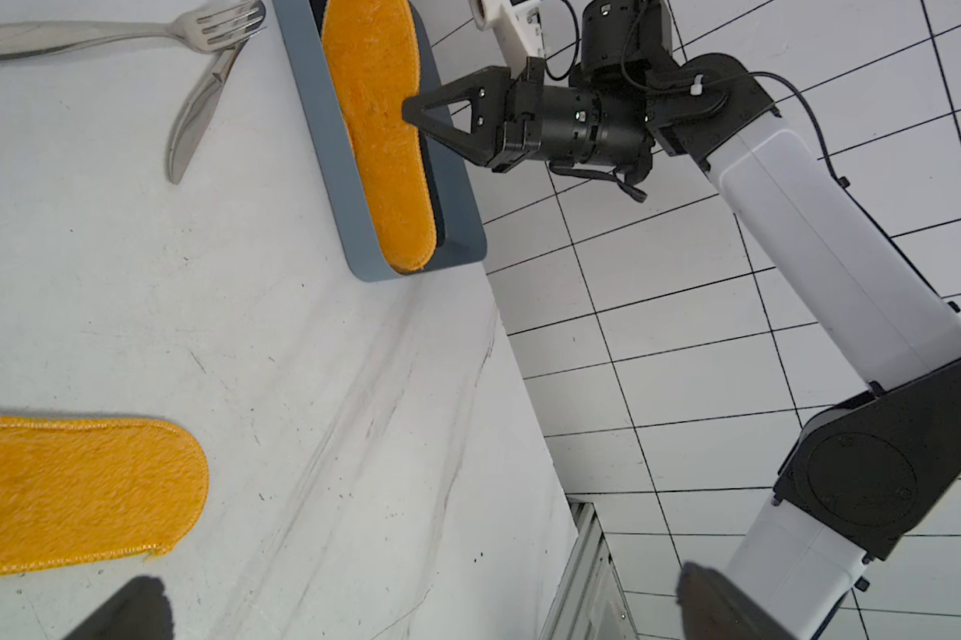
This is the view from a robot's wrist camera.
(1) If someone wants to set a spoon beside the metal utensil near (221, 29) on the same side as the gripper, which side, right or left, in the camera's view should they use?
Solution: right
(2) Suppose the right side of the image were blacked out. Would the knife near (195, 116) be hidden?
Solution: no
